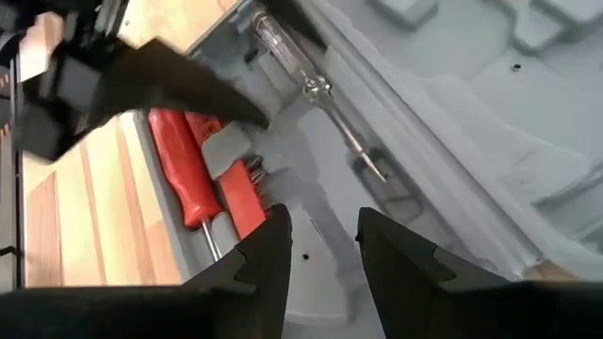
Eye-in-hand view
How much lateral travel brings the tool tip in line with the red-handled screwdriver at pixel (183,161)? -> The arm's lateral step to align the jaws with the red-handled screwdriver at pixel (183,161) is 3.0 inches to the left.
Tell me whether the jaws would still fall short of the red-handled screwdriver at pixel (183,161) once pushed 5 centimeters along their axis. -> yes
